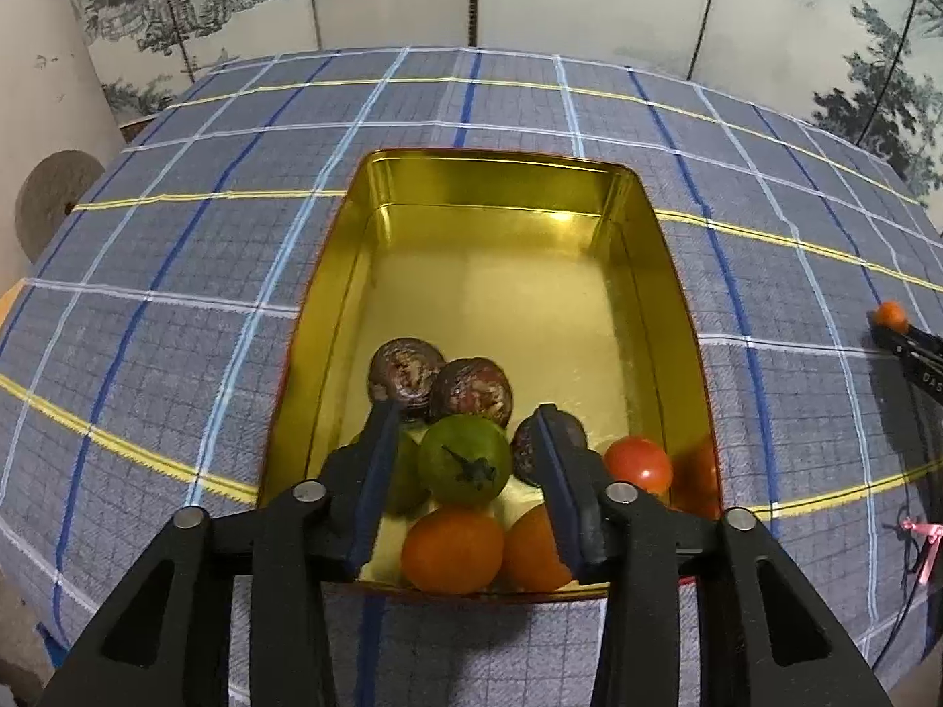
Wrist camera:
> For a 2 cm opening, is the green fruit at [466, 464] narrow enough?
No
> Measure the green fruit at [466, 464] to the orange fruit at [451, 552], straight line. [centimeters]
3.4 cm
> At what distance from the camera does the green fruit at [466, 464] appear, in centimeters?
13.5 cm
